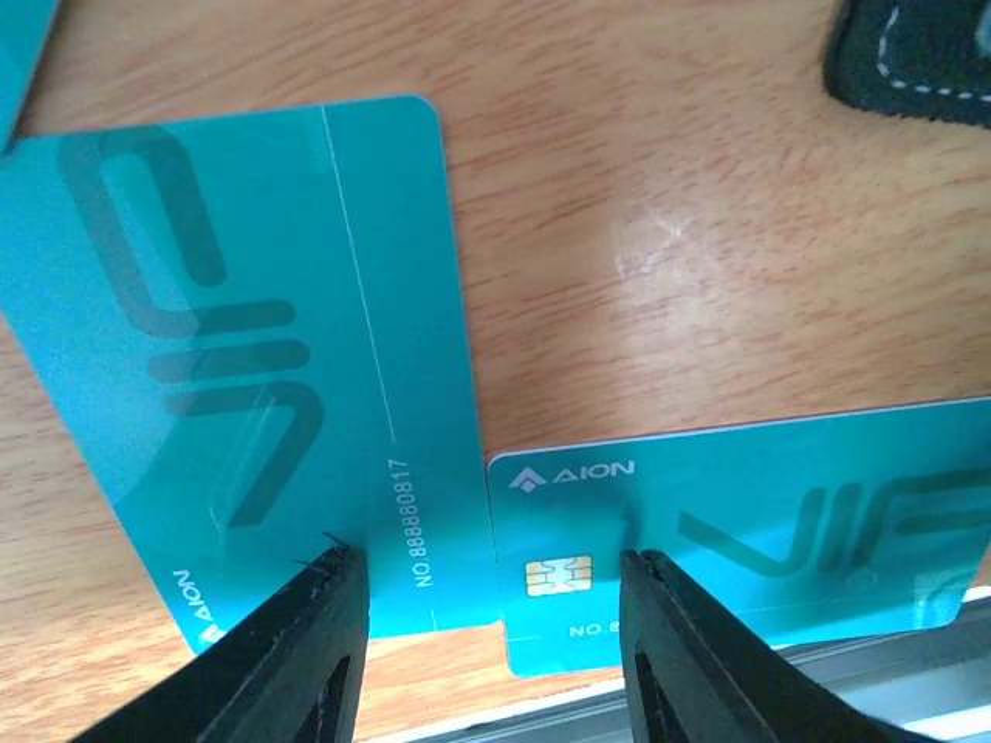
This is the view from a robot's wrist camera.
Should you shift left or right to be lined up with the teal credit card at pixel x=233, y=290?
left
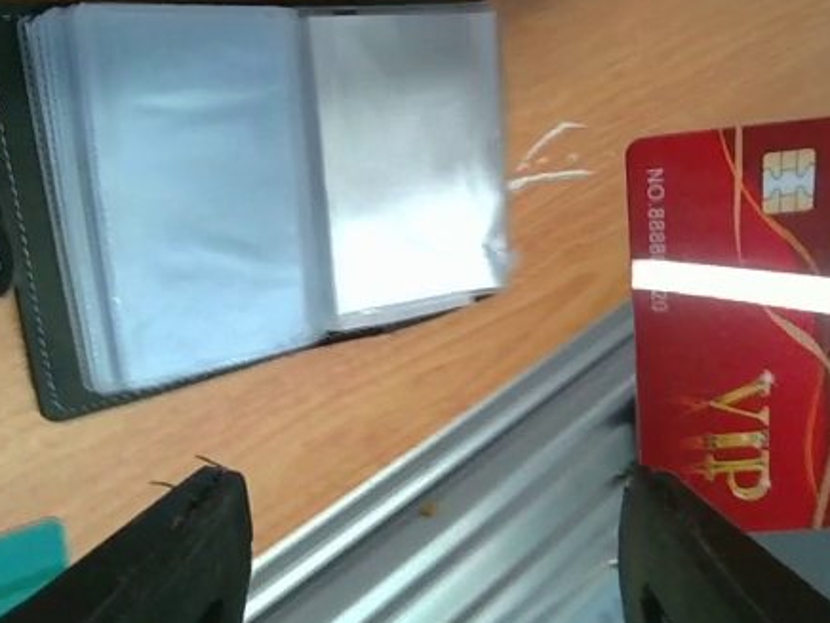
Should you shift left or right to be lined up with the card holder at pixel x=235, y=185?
left
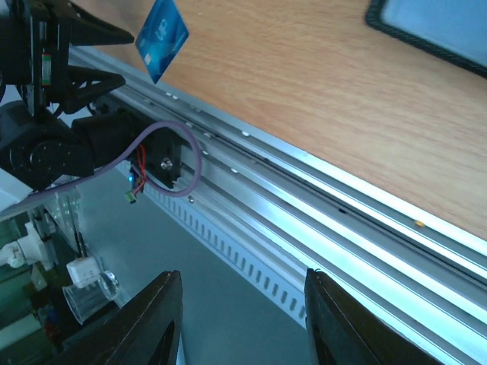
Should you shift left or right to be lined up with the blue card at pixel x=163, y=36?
left
